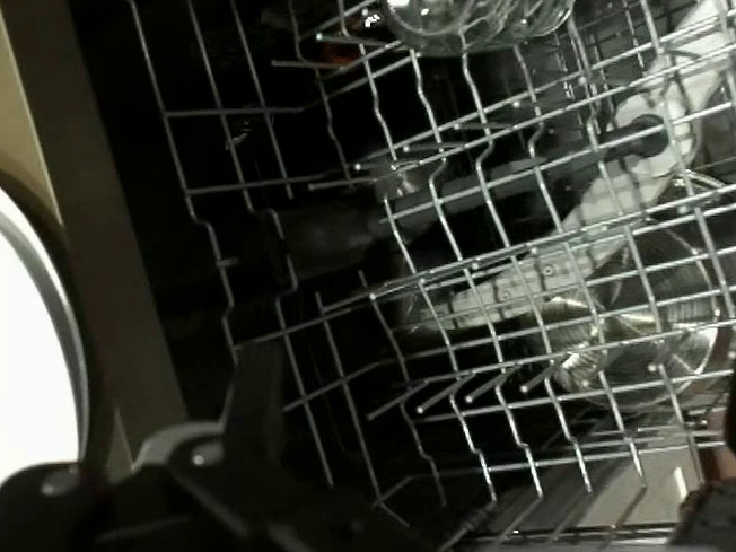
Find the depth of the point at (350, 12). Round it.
I'd say 64cm.
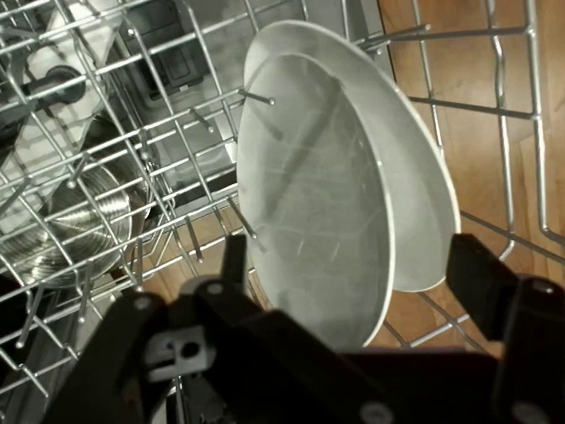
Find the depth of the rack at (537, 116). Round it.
I'd say 27cm.
